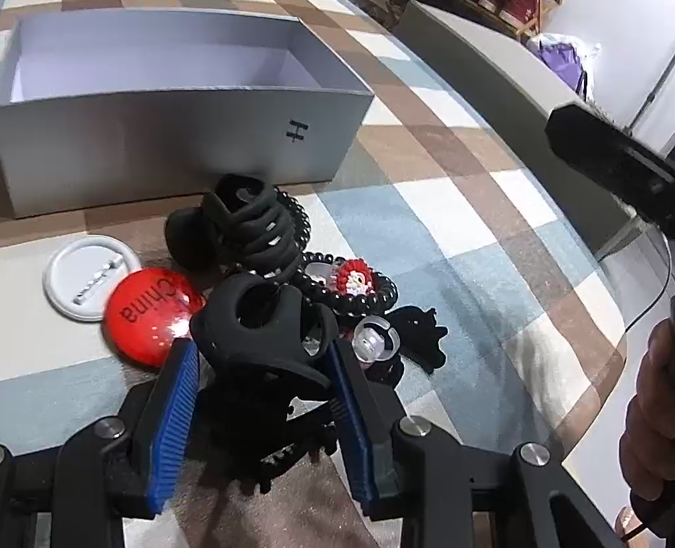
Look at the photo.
The spot at pixel (118, 222) further away than the spot at pixel (18, 411)? Reply YES or NO. Answer: YES
What distance is the spot at pixel (355, 381) from the camera at? [mm] Leave out the unit. Answer: 99
When you look at this photo, can you tell me which of the two, the spot at pixel (505, 289) or the spot at pixel (339, 6), is positioned farther away from the camera that took it? Answer: spot at pixel (339, 6)
Need the closer of the spot at pixel (277, 119) and the spot at pixel (195, 72) to the camera. Answer: spot at pixel (277, 119)
What is the Euclidean distance between the spot at pixel (355, 381) and the spot at pixel (505, 289)? [mm] Leave out the unit. Answer: 190
how far apart the spot at pixel (18, 411) and the spot at pixel (339, 6)
[mm] Leave out the unit. Answer: 584
